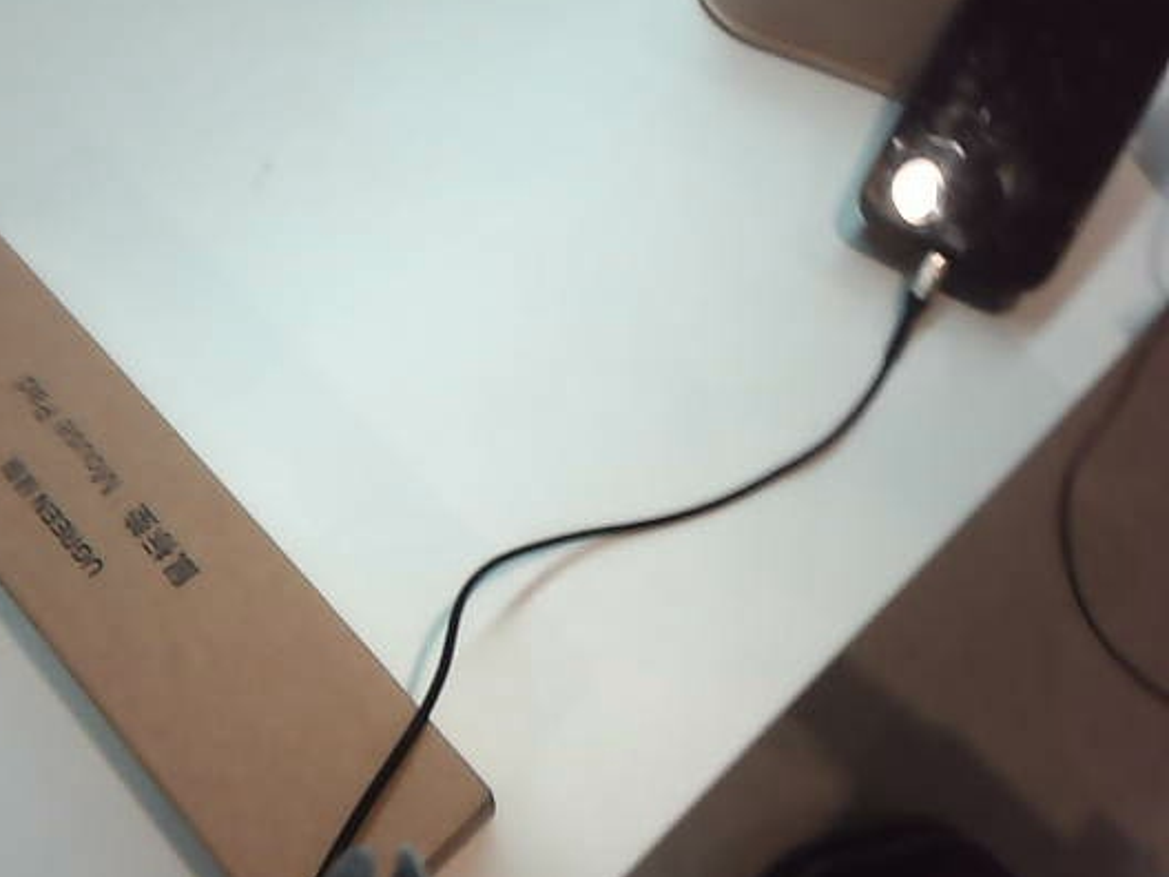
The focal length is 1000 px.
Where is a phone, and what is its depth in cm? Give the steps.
Pixel: (1028, 96)
Opposite edges: (932, 52), (1117, 156)
Size in pixels = √((1117 - 932)² + (156 - 52)²) = 212 px
True size ≈ 8.3 cm
Depth = focal length × true size / size in pixels = 1000 × 8.3 / 212 = 39.2 cm
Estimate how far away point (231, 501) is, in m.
0.303
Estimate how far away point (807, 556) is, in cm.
37.5
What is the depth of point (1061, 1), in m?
0.402
